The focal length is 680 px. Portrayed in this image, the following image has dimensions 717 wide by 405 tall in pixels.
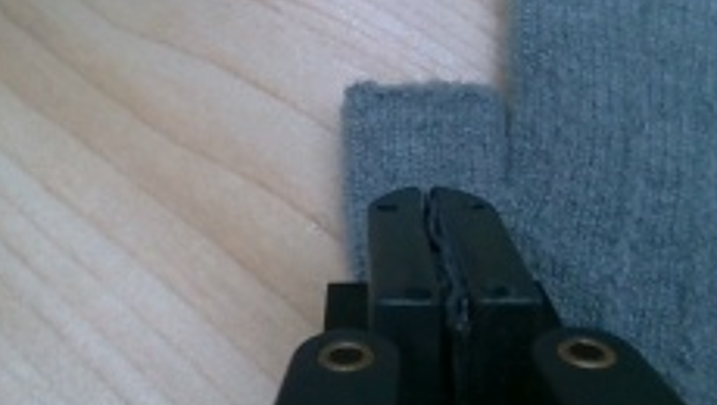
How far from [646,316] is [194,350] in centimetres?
7.2

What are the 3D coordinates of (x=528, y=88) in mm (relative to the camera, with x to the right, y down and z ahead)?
(27, -18, 108)

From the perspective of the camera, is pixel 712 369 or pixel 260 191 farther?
pixel 260 191

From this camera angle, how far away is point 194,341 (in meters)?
0.116

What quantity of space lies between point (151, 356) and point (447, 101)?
0.065 meters

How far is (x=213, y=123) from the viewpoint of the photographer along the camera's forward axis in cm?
12.8

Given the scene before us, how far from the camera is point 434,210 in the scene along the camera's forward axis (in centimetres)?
9.6

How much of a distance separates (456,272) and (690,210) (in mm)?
41

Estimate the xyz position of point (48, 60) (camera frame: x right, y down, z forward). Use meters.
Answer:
(-0.061, -0.028, 0.133)

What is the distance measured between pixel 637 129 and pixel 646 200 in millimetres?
12

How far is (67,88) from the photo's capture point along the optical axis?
0.131 meters

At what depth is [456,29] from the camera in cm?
13.3

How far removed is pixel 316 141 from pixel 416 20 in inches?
1.26

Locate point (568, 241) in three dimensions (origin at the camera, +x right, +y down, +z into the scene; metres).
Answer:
(0.031, 0.006, 0.098)

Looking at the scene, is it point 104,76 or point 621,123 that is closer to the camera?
point 621,123

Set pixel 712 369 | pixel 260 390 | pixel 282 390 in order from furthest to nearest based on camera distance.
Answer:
pixel 260 390
pixel 712 369
pixel 282 390

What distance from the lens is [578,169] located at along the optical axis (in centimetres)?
10.2

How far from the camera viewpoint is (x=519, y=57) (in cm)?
11.1

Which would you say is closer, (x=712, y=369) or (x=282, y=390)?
(x=282, y=390)

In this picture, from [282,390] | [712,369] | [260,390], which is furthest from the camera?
[260,390]

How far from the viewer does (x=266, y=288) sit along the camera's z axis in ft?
0.389

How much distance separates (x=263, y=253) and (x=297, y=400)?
6.0 cm

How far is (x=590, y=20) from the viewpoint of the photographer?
0.113 meters
